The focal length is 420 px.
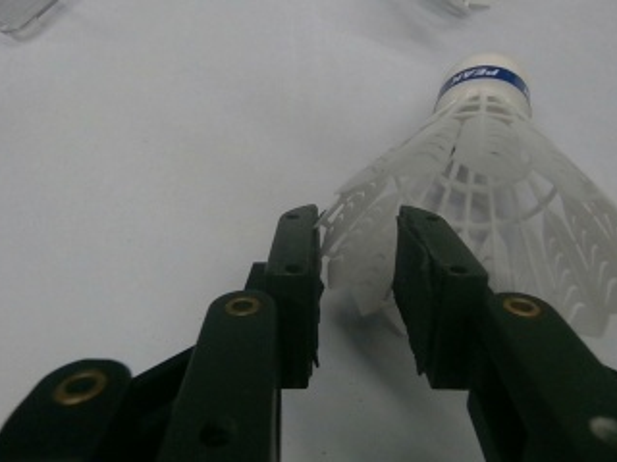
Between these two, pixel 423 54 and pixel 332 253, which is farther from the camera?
pixel 423 54

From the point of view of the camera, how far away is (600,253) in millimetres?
94

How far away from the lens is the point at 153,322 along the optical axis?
0.125 metres

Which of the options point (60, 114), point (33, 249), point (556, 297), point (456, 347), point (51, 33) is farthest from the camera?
point (51, 33)

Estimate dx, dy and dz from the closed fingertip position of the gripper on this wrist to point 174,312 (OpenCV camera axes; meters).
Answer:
(-0.053, 0.018, 0.013)

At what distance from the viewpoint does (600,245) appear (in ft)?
0.311

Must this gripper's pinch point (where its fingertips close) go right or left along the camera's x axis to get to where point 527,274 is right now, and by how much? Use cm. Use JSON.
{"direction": "right", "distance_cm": 3.8}

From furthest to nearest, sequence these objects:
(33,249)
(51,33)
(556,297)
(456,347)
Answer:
(51,33) > (33,249) > (556,297) > (456,347)

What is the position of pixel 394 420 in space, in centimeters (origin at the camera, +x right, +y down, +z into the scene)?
(2.2, 4.7, 10.4)

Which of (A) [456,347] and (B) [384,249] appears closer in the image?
(A) [456,347]

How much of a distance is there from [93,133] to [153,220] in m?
0.048

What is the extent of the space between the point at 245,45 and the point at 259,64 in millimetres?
13

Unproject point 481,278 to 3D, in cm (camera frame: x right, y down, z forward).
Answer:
(2.9, 0.8, 7.0)

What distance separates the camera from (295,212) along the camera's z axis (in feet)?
0.322

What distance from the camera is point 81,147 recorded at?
157mm

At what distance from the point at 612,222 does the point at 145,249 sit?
13.1 centimetres

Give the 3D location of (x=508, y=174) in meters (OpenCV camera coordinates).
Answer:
(0.050, -0.014, 0.103)

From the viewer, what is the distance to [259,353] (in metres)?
0.060

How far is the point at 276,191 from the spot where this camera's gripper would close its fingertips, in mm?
38

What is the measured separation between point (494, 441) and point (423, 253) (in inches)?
1.34

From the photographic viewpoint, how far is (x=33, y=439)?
0.049m

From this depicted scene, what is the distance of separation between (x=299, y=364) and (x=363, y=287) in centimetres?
3.0

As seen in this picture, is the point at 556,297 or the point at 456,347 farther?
the point at 556,297

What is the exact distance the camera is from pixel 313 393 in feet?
0.358

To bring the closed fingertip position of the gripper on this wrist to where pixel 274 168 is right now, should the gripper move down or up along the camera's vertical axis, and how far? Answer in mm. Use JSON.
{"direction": "up", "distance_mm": 27}

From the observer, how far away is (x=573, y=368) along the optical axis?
0.180ft
